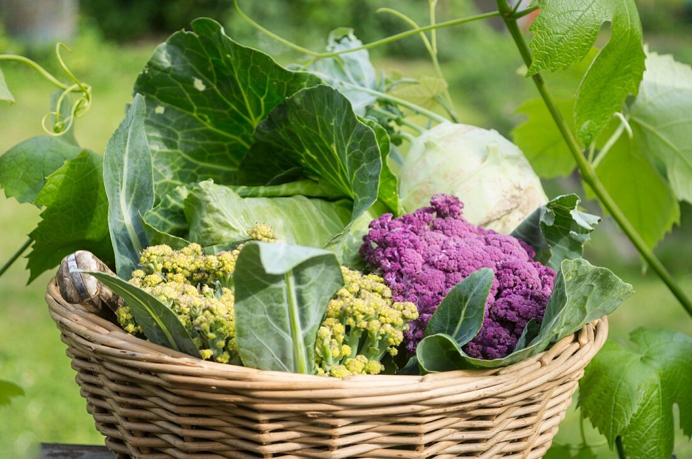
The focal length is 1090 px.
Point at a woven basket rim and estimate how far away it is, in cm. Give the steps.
Position in the image: (212, 369)
Opposite edges: (54, 320), (581, 366)
Span in pixels = √((581 - 54)² + (366 - 320)²) = 529 px
Real span ≈ 36.2 cm
Distance = focal length · real span / span in pixels = 1090 · 36.2 / 529 = 74.6 cm
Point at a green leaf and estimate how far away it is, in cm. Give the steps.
Position in the image: (557, 321)
Opposite edges: (422, 369), (628, 284)
Span in pixels = √((628 - 422)² + (369 - 284)²) = 223 px
Real span ≈ 16.0 cm
Distance = focal length · real span / span in pixels = 1090 · 16.0 / 223 = 78.2 cm
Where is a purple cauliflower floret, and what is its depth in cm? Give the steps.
Position in the image: (452, 259)
Opposite edges: (370, 226), (541, 313)
Span in pixels = √((541 - 370)² + (313 - 226)²) = 192 px
Real span ≈ 15.0 cm
Distance = focal length · real span / span in pixels = 1090 · 15.0 / 192 = 85.2 cm
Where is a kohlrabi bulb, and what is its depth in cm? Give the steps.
Position in the image: (471, 175)
Opposite edges: (406, 155), (547, 200)
Span in pixels = √((547 - 406)² + (200 - 155)²) = 148 px
Real span ≈ 13.5 cm
Distance = focal length · real span / span in pixels = 1090 · 13.5 / 148 = 99.4 cm
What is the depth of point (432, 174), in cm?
99.4
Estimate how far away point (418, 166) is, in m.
1.007
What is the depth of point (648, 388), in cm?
93.9
